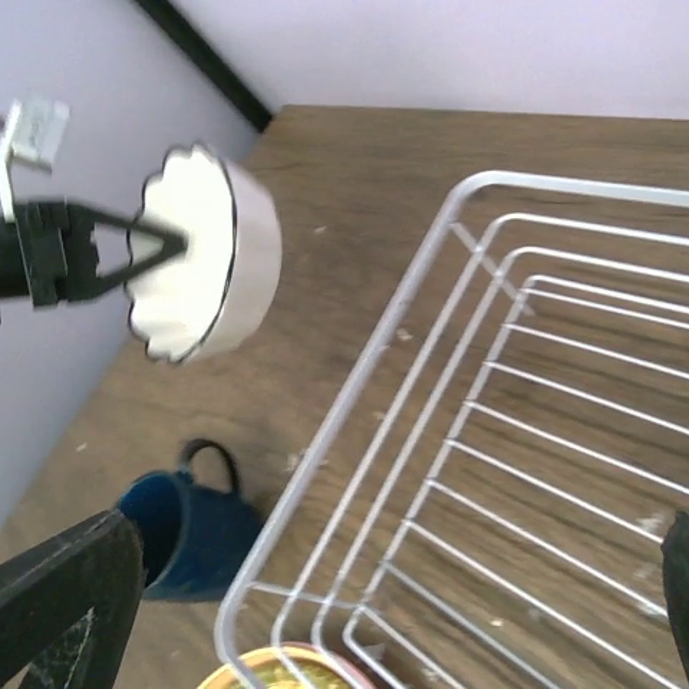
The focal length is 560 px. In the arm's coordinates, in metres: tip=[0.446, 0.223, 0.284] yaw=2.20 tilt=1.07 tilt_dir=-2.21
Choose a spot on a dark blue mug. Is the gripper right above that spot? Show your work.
Dark blue mug: at (200, 530)
Going straight down, the gripper lands at: (640, 644)
Gap right in the image ≈ -0.270 m
Gap up in the image ≈ 0.073 m
Image right, in the arm's axes = (cos(yaw), sin(yaw)) = (cos(2.20), sin(2.20)) = (-0.589, 0.808)
Image up, in the arm's axes = (-sin(yaw), cos(yaw)) = (-0.808, -0.589)
Move = gap right * image right + gap up * image up = -0.270 * (-0.589, 0.808) + 0.073 * (-0.808, -0.589) = (0.100, -0.261) m
Goal = tip + move = (0.446, 0.223) + (0.100, -0.261) = (0.546, -0.038) m
Distance to move = sqrt(0.100^2 + (-0.261)^2) = 0.280 m
Lined up (within 0.02 m)? 0.280 >= 0.02, so no
